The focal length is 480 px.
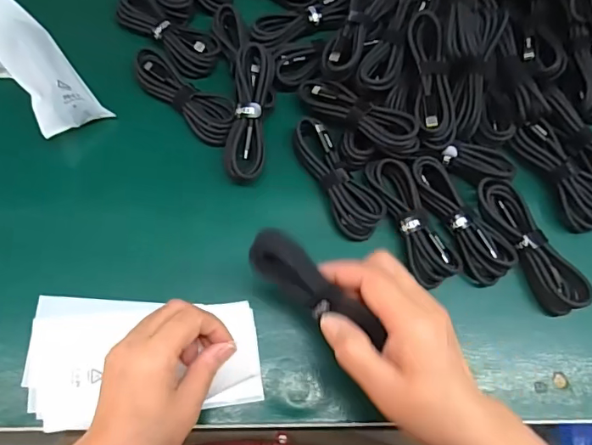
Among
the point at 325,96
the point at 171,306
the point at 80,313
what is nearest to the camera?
the point at 171,306

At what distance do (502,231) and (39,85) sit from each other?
39.7cm

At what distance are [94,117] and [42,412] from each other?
24.0 cm

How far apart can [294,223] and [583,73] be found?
26.6cm

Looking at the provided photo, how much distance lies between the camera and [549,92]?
42.6 cm

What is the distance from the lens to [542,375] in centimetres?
37.7

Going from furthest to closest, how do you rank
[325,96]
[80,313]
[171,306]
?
[325,96]
[80,313]
[171,306]

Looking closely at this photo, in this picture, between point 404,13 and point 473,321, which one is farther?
point 404,13

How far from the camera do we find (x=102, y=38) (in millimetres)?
438

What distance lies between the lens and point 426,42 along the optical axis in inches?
16.48

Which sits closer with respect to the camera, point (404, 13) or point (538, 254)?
point (538, 254)

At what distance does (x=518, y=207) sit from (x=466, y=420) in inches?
7.68

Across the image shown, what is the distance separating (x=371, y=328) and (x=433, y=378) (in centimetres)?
4.5

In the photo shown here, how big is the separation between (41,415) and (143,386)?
0.114 metres

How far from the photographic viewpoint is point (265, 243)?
30.8 cm

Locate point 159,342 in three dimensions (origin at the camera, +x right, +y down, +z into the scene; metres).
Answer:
(-0.087, 0.076, 0.296)

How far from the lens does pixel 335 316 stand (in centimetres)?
30.4

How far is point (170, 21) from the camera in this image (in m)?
0.449

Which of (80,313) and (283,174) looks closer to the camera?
(80,313)

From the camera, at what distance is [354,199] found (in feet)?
1.289

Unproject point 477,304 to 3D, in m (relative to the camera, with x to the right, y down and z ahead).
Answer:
(0.141, 0.065, 0.391)

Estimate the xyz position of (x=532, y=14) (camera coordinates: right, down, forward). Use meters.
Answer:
(0.207, -0.183, 0.460)

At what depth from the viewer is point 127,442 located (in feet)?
0.889
